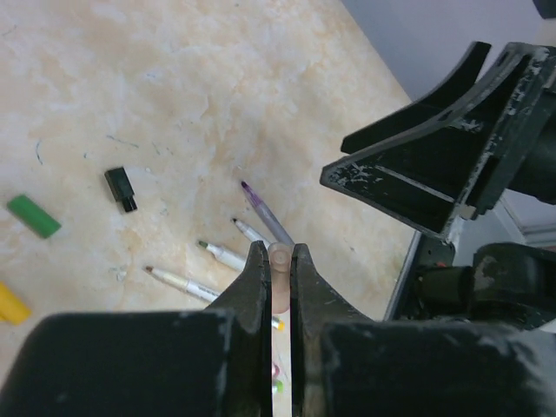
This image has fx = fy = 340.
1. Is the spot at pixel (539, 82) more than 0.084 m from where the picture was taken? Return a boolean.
True
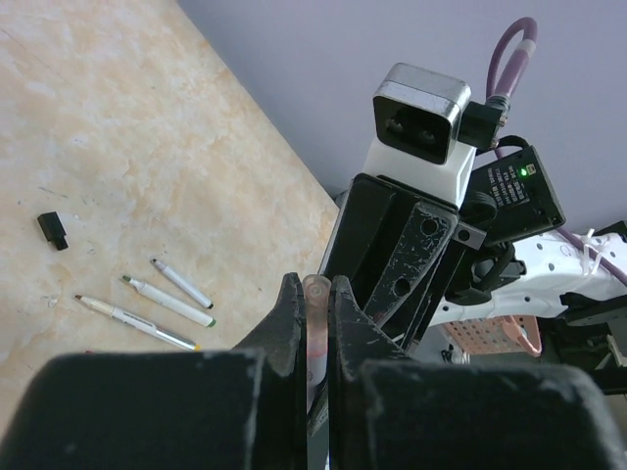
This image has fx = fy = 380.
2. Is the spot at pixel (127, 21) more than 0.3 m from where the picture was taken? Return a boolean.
True
